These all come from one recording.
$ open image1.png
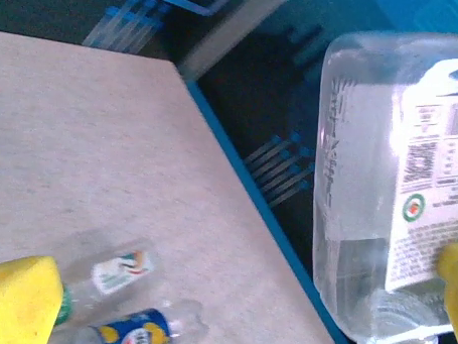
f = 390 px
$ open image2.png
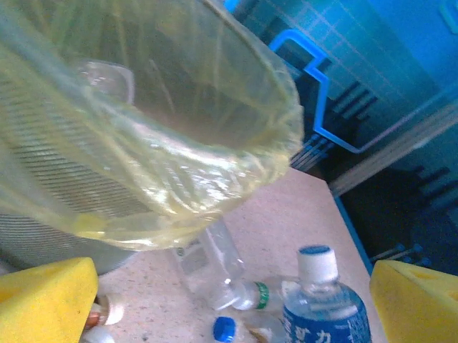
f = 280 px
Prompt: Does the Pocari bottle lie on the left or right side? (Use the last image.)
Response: Right

